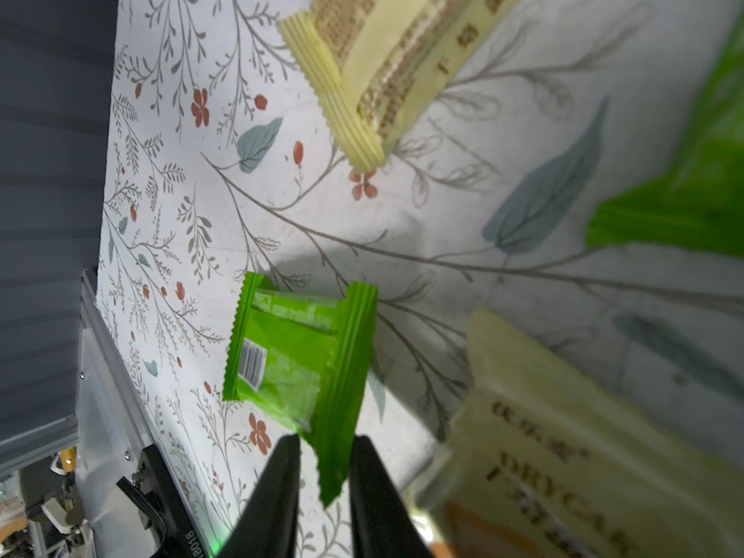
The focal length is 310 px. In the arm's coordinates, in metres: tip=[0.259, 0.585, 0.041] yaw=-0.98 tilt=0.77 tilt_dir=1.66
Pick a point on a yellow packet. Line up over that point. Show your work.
Yellow packet: at (379, 53)
Spot straight below the gripper: (371, 417)
Offset right in the image: about 0.012 m
Offset up in the image: about 0.104 m
Image right, in the arm's axes = (cos(yaw), sin(yaw)) = (cos(-0.98), sin(-0.98)) = (0.557, -0.830)
Image up, in the arm's axes = (-sin(yaw), cos(yaw)) = (0.830, 0.557)
Move = offset right * image right + offset up * image up = 0.012 * (0.557, -0.830) + 0.104 * (0.830, 0.557) = (0.093, 0.048) m
New position = tip + move = (0.259, 0.585) + (0.093, 0.048) = (0.352, 0.633) m
Distance to move = sqrt(0.093^2 + 0.048^2) = 0.105 m
Lined up to begin with (within 0.02 m)? 0.105 >= 0.02, so no
